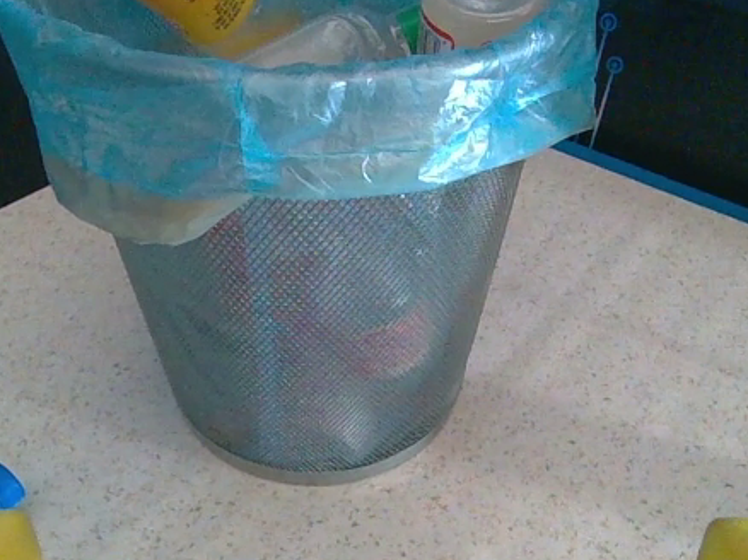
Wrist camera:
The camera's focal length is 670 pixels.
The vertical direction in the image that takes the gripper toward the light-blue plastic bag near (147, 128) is up.
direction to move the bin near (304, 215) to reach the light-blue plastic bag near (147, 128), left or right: left
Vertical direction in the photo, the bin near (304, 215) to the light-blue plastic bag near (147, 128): up.
